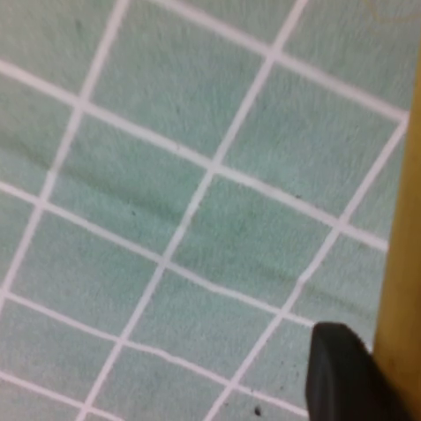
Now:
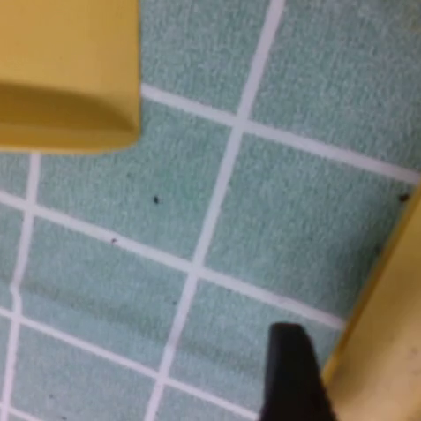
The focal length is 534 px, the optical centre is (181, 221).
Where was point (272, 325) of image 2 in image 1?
on the gripper
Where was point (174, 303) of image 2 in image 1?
out of view
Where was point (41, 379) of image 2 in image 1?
out of view
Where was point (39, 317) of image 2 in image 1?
out of view
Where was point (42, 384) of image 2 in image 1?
out of view
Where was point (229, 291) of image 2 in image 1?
out of view
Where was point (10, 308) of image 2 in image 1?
out of view
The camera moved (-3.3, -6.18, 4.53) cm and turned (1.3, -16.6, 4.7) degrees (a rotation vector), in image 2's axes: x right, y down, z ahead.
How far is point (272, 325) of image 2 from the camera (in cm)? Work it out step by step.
Same point in image 1: it moves with the camera, so can't triangulate
Depth ~ 11.4 cm
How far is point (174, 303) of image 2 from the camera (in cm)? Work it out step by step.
Same point in image 1: out of view, so can't triangulate
Depth ~ 14.4 cm
